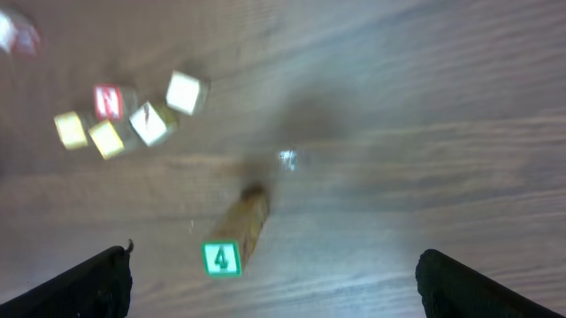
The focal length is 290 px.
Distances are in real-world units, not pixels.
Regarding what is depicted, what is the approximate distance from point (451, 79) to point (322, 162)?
15.0 centimetres

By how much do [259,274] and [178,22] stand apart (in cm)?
30.4

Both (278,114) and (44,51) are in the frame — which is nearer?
(278,114)

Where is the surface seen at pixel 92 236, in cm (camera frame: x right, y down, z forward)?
(-24.9, 10.4, 37.7)

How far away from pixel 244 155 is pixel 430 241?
22.5 cm

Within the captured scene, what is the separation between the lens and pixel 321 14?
28.4 cm

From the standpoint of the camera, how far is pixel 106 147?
1.031ft

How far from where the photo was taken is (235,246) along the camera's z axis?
0.701 feet

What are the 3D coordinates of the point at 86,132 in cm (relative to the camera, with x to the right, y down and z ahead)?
(-21.7, -2.9, 31.8)

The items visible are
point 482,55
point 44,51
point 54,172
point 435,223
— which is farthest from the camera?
point 54,172

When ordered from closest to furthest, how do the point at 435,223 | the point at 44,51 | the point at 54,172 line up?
the point at 435,223
the point at 44,51
the point at 54,172

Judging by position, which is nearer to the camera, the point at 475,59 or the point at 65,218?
the point at 475,59

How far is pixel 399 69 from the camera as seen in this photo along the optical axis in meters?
0.283

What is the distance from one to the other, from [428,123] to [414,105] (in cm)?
2.3

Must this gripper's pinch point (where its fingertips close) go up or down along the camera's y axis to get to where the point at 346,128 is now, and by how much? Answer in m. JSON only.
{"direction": "up", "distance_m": 0.066}

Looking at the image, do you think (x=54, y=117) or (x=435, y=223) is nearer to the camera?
(x=435, y=223)

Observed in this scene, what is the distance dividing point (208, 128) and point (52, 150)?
0.212 m

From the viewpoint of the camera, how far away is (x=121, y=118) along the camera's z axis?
308 mm

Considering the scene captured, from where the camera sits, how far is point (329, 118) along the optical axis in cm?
30.3

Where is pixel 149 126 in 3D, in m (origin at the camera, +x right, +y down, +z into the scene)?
(-0.138, -0.033, 0.302)

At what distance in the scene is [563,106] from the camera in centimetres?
26.8

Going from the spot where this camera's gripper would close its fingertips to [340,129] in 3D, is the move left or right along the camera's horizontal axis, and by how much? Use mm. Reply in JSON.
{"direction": "right", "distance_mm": 63}

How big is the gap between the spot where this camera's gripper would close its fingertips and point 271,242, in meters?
0.254

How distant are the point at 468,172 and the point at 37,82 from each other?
0.502 meters

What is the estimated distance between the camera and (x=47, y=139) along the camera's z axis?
35.8 centimetres

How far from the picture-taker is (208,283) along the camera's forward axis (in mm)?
364

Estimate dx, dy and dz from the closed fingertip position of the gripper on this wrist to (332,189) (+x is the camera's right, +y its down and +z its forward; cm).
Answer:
(5.8, 0.0, 22.2)
